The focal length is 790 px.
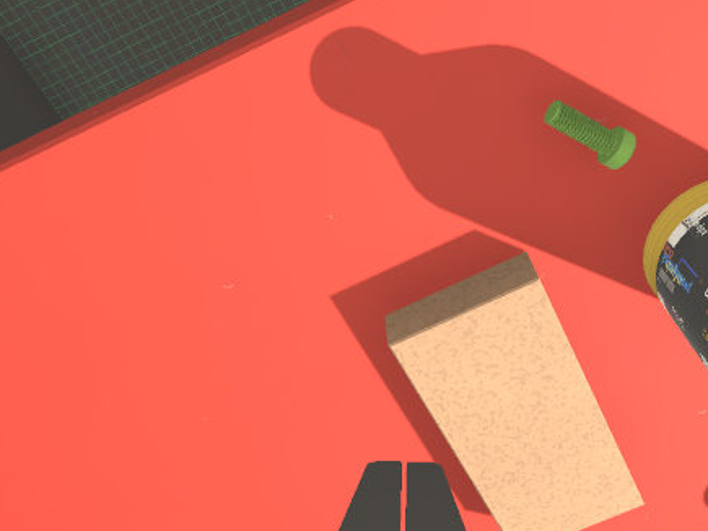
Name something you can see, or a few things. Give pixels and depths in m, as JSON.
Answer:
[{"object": "bolt", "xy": [593, 134], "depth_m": 0.289}, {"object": "box", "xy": [513, 404], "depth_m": 0.337}]

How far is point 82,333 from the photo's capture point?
340 millimetres

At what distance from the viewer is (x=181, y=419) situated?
0.36 meters

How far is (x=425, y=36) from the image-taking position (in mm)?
282

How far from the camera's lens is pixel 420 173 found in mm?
308

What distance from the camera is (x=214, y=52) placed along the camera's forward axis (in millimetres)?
300

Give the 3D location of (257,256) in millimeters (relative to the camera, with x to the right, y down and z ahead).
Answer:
(-39, -4, 324)

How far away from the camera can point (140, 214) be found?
0.31 metres

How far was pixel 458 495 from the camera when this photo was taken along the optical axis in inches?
15.53

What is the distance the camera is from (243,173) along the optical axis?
30.6 centimetres
